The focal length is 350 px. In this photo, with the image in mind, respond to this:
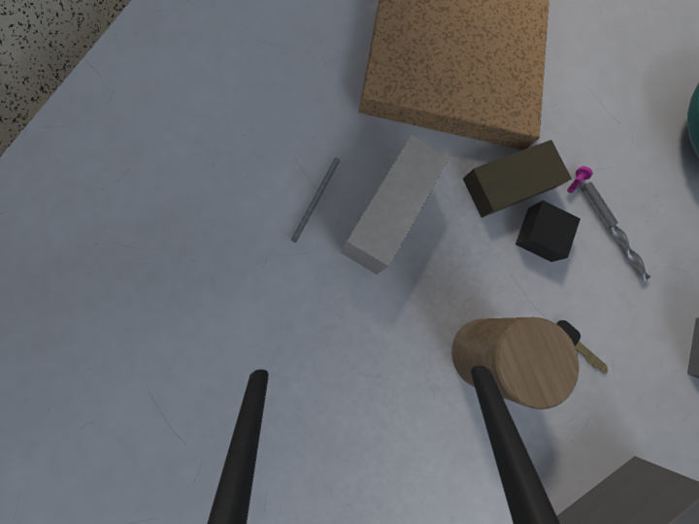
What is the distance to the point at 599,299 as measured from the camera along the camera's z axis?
0.905ft

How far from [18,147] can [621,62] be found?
1.615 feet

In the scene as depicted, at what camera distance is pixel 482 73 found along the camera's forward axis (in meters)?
0.274

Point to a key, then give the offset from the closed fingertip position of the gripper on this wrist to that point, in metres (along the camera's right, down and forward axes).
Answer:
(582, 347), offset (0.167, 0.023, 0.130)

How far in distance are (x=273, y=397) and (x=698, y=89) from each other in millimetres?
409

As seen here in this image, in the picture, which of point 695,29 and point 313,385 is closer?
point 313,385

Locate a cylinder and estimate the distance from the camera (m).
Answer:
(519,358), 0.195 m

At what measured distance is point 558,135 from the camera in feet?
0.977

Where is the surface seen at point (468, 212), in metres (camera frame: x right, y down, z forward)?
(0.093, -0.038, 0.275)

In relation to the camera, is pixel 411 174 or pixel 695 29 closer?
pixel 411 174

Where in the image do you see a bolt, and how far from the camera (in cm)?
(581, 177), 28.4 cm

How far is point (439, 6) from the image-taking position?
0.280 meters

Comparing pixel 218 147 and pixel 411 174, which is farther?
pixel 218 147

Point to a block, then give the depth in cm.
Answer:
(548, 231), 26.1 cm

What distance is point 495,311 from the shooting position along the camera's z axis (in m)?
0.264

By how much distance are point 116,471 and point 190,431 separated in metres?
0.048

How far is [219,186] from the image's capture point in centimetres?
25.5

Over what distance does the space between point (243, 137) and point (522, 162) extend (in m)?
0.212

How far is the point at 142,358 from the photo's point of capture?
229mm

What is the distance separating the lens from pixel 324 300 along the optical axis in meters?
0.250

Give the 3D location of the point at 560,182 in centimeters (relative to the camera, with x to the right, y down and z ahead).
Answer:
(16.1, -6.0, 26.8)
